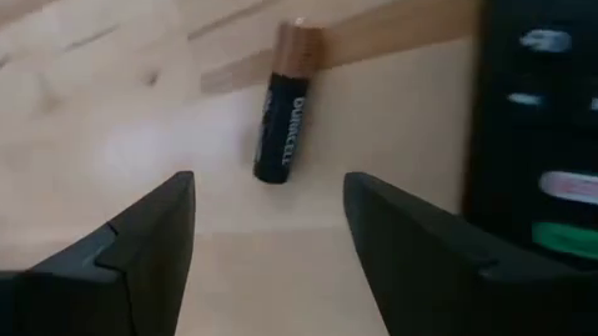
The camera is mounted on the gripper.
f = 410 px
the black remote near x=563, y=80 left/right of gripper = right
